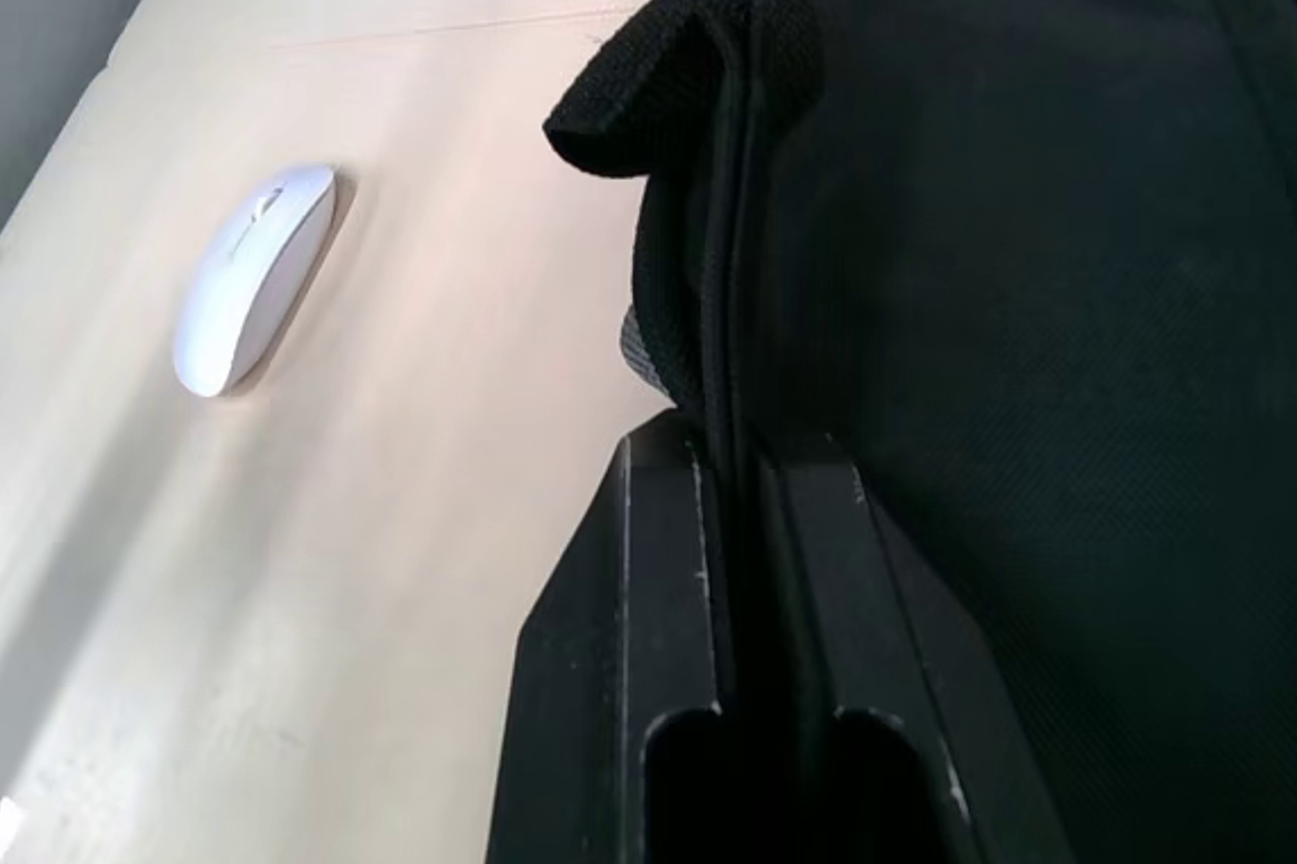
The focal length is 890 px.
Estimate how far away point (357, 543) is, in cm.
26.7
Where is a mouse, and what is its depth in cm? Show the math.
Location: (252, 277)
Endpoints: (194, 393), (308, 166)
Size in the image = √((308 − 194)² + (393 − 166)²) = 254 px
Actual size ≈ 10.3 cm
Depth = focal length × actual size ÷ size in the image = 890 × 10.3 ÷ 254 = 36.1 cm
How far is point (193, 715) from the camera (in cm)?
28.0
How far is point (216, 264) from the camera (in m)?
0.372
